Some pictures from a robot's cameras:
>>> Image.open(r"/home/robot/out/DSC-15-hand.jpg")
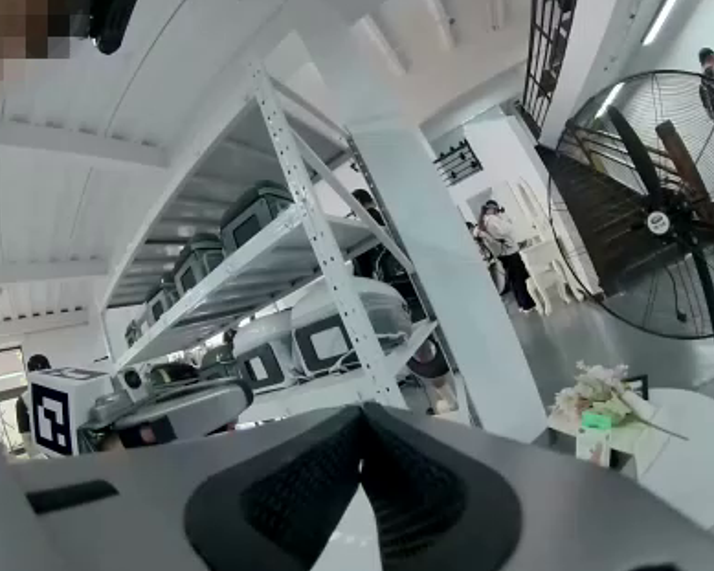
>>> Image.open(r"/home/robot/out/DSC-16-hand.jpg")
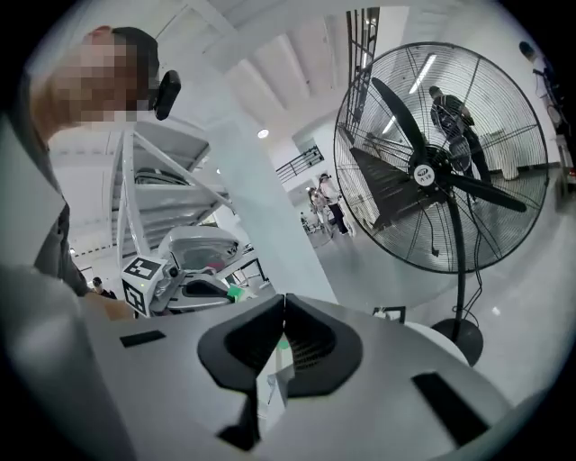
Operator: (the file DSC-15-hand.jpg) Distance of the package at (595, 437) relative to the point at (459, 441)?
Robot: approx. 554 mm
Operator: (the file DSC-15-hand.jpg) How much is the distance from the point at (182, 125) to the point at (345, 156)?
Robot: approx. 1405 mm
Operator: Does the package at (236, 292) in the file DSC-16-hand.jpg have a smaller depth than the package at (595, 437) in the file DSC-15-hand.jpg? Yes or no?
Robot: yes
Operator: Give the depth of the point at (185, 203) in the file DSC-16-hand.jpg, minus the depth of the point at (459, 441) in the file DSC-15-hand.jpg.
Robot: 577 mm
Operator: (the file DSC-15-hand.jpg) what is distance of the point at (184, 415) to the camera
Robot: approx. 162 mm
